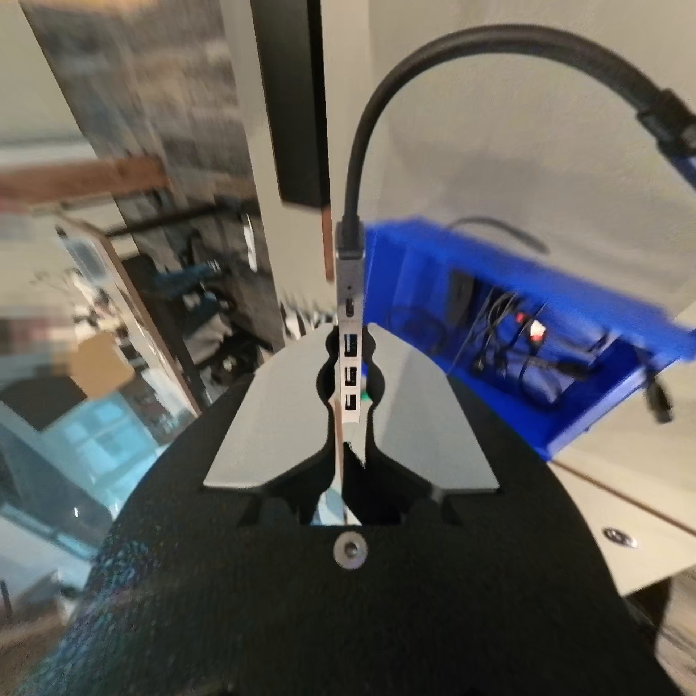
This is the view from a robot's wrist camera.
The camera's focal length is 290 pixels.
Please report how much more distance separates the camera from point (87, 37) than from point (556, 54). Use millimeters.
That's about 1751 mm.

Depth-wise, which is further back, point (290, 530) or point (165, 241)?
The more distant is point (165, 241).

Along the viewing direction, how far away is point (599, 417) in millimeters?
The depth is 304 mm.

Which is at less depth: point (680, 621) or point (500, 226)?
Point (500, 226) is in front.

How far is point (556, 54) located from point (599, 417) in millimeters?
Estimated: 350 mm.

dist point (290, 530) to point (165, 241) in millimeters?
My estimate is 3261 mm.

